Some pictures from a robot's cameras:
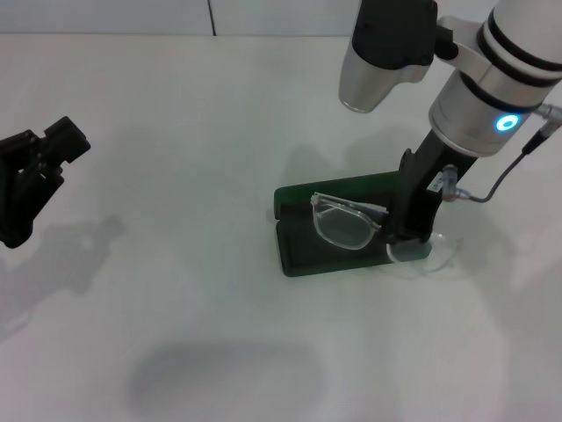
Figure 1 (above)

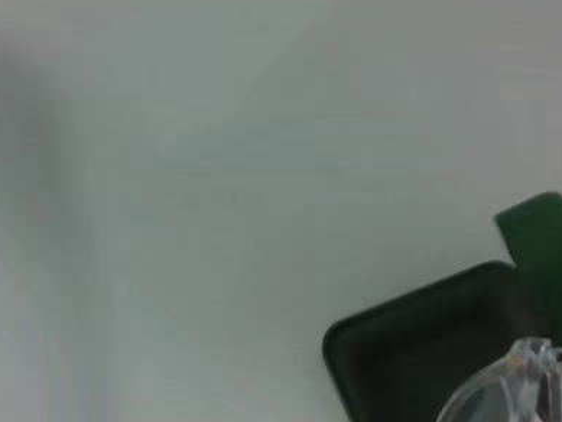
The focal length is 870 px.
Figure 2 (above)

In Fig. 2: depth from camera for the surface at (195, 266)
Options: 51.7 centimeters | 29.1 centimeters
29.1 centimeters
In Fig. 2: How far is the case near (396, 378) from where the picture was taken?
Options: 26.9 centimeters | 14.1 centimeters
26.9 centimeters
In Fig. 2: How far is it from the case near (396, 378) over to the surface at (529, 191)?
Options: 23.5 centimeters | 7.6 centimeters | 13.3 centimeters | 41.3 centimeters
7.6 centimeters
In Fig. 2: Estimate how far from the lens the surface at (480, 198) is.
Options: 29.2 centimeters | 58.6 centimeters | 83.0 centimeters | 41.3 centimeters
29.2 centimeters
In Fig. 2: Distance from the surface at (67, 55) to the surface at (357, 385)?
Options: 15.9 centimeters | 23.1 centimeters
15.9 centimeters
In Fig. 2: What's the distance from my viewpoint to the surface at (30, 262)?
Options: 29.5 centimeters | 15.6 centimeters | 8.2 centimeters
29.5 centimeters
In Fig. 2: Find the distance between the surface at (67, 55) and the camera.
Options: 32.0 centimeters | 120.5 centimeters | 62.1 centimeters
32.0 centimeters
